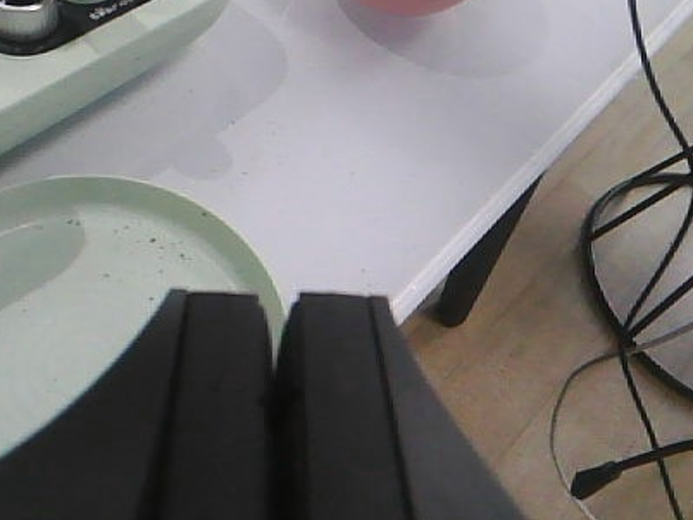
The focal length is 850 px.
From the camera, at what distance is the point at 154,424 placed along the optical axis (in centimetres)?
8.2

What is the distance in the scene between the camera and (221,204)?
44.8cm

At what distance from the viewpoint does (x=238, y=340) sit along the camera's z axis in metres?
0.102

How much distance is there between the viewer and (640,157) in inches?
74.44

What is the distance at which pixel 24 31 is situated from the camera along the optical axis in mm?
395

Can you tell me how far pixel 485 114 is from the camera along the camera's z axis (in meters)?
0.528

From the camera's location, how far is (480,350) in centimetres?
153.8

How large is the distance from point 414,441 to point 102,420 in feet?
0.098

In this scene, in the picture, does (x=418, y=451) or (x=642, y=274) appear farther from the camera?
(x=642, y=274)

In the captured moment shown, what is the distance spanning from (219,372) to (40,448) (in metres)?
0.023

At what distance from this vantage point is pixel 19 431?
0.359m

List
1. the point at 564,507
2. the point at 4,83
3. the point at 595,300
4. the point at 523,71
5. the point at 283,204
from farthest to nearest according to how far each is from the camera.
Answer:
the point at 595,300
the point at 564,507
the point at 523,71
the point at 283,204
the point at 4,83

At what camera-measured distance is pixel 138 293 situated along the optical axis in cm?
40.5

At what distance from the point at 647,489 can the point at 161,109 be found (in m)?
1.240

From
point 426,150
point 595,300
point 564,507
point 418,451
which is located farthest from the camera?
point 595,300

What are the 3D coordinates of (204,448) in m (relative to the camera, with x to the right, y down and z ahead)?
(-0.013, 0.018, 0.082)

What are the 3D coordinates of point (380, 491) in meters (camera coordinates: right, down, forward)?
(0.003, 0.020, 0.077)

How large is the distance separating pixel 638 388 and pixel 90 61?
4.439 feet

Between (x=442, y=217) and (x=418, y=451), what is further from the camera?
(x=442, y=217)

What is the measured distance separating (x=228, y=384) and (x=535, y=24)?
21.46 inches

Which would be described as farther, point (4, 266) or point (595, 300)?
point (595, 300)

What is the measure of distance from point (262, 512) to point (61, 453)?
0.73 inches

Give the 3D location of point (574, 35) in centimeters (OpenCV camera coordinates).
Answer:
(15.8, -15.6, 59.1)
